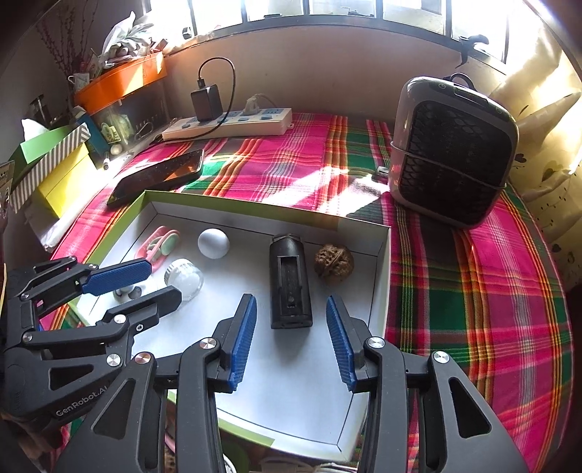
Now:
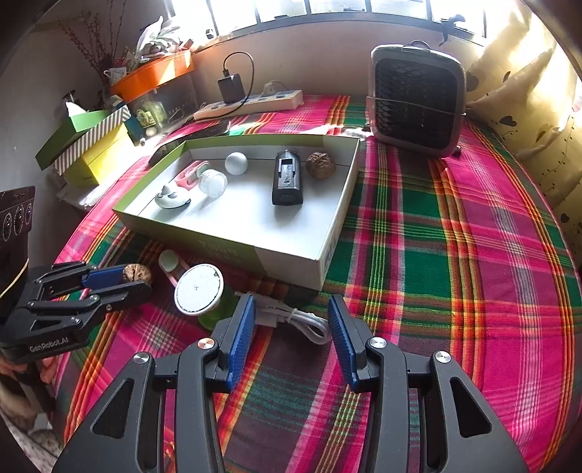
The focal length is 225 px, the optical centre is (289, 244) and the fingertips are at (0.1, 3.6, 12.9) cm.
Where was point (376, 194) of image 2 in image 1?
[400, 302]
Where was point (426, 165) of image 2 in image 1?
[452, 243]
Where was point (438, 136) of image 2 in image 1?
[472, 210]
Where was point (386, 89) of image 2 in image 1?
[422, 142]
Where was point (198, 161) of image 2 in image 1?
[163, 227]
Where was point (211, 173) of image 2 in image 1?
[183, 269]
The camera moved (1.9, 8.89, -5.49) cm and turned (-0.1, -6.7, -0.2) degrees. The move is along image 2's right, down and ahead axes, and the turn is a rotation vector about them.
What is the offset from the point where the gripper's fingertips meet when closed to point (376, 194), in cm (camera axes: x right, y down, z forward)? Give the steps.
In image 1: (400, 302)
Lens distortion: too large to triangulate
Depth by eye: about 19.1 cm
Right of the camera: about 7.9 cm
Down from the camera: about -4.5 cm
From the fingertips = (right, down, depth) - fingertips = (7.9, -4.5, 19.1) - (0.1, 3.6, 12.9) = (7.8, -8.1, 6.2) cm
Is that point where the fingertips would close? no
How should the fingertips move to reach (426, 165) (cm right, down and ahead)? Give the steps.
In image 1: (452, 243)
Lens distortion: too large to triangulate
Depth by eye: about 20.9 cm
Right of the camera: about 15.5 cm
Down from the camera: about -8.9 cm
From the fingertips = (right, down, depth) - fingertips = (15.5, -8.9, 20.9) - (0.1, 3.6, 12.9) = (15.4, -12.5, 8.0) cm
Is that point where the fingertips would close? no
